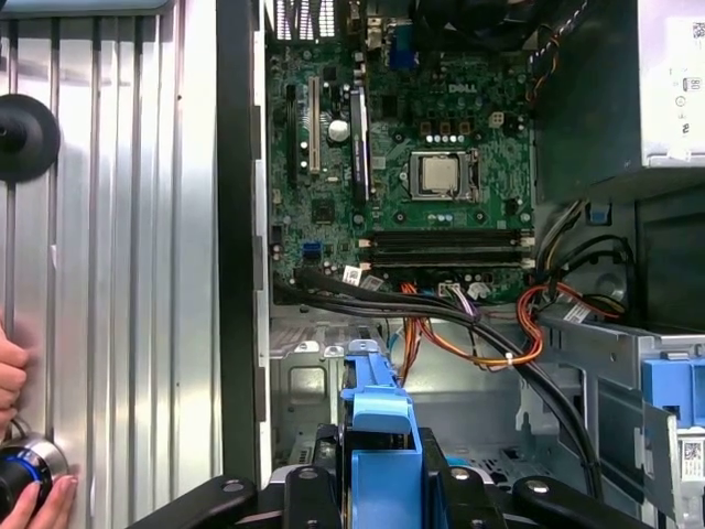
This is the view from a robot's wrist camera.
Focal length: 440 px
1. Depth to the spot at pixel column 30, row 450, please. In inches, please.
approx. 16 inches
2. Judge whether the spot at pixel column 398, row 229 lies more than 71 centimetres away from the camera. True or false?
false
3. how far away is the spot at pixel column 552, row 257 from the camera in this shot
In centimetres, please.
approx. 41 centimetres
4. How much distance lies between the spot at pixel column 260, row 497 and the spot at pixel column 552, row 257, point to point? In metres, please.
approx. 0.38 metres
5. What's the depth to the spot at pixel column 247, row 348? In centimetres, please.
approx. 25 centimetres
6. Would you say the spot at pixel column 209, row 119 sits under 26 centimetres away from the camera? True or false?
false
